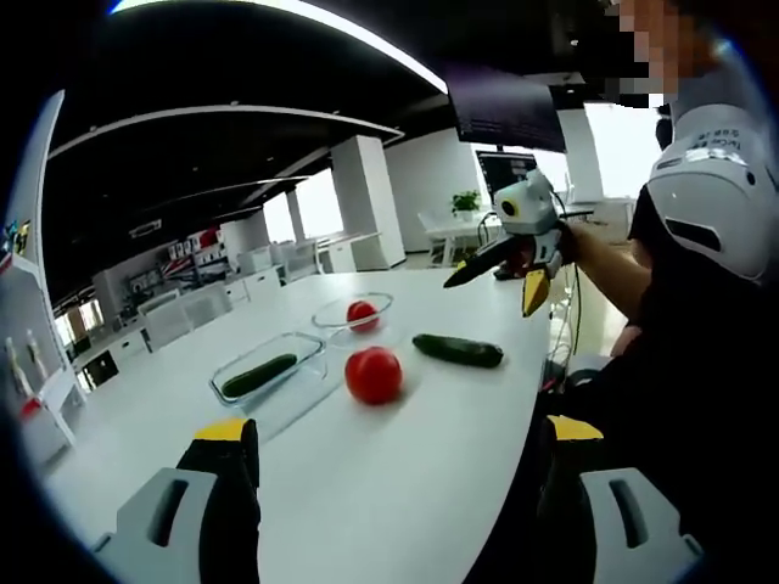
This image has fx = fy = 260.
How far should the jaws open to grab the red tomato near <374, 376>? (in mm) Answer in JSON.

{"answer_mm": 71}

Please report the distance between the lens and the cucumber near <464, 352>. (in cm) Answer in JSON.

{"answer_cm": 35.4}

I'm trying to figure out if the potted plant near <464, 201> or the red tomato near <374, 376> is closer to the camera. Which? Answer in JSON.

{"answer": "red tomato"}

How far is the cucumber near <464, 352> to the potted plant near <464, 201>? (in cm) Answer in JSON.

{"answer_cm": 268.8}

